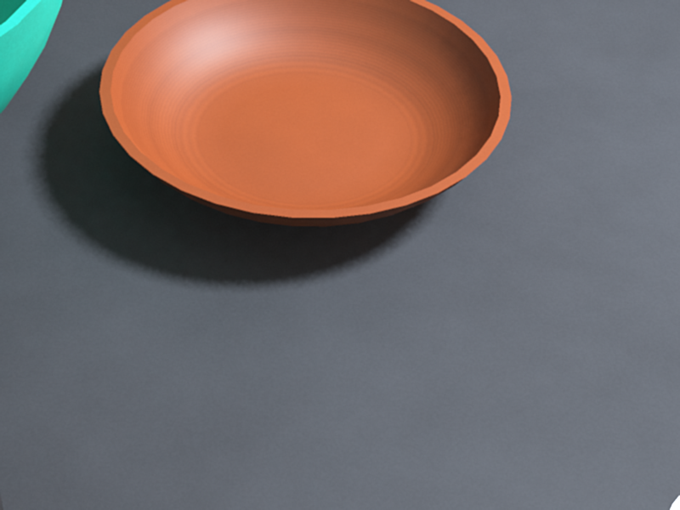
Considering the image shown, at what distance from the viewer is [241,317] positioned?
0.372 meters

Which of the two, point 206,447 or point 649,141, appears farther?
point 649,141

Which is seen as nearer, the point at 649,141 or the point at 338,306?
the point at 338,306

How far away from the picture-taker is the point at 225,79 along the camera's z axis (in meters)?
0.439

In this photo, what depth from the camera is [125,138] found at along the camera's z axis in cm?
38.9

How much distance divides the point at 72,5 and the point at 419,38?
0.115m

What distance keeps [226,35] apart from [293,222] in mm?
95

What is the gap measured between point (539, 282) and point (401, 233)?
40 millimetres

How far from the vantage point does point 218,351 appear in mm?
363

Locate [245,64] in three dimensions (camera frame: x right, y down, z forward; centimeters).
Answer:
(-2.9, -5.7, 44.4)

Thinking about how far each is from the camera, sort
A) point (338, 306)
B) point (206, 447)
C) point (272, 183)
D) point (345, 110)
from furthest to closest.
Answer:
point (345, 110) > point (272, 183) > point (338, 306) > point (206, 447)

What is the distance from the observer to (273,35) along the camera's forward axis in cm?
44.9

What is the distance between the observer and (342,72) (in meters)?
0.445

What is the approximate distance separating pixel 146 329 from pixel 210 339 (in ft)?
0.054

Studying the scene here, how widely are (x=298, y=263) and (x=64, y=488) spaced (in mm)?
92

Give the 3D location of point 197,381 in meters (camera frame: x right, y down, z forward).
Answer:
(-0.034, 0.030, 0.356)

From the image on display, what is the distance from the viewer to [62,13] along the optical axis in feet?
1.543

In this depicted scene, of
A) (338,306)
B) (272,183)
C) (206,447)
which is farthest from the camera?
(272,183)

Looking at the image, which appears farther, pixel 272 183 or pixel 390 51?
pixel 390 51

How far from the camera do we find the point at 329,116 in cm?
43.0

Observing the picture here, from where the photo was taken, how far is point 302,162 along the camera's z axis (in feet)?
1.355

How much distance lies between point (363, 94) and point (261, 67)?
33 mm

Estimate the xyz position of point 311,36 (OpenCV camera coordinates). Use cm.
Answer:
(-0.9, -6.7, 45.0)
